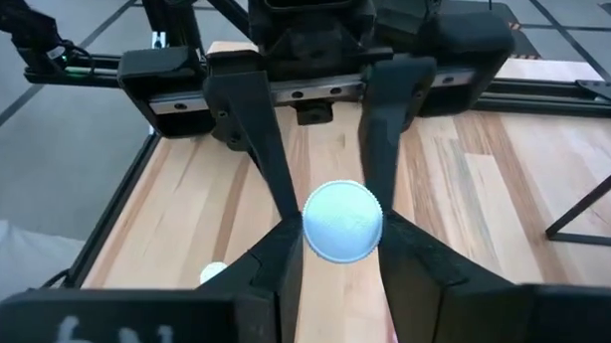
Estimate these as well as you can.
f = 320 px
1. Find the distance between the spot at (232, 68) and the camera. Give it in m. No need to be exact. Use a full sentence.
The spot at (232, 68) appears at a camera distance of 0.15 metres.
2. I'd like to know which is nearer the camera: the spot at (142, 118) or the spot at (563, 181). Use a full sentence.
Of the spot at (142, 118) and the spot at (563, 181), the one in front from the camera's view is the spot at (563, 181).
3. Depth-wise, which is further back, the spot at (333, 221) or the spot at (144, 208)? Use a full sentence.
As for the spot at (333, 221) and the spot at (144, 208), the farther away is the spot at (144, 208).
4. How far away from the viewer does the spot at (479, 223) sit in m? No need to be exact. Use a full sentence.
The spot at (479, 223) sits 0.39 metres from the camera.
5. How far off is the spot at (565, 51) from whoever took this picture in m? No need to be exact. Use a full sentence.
The distance between the lens and the spot at (565, 51) is 2.40 metres.
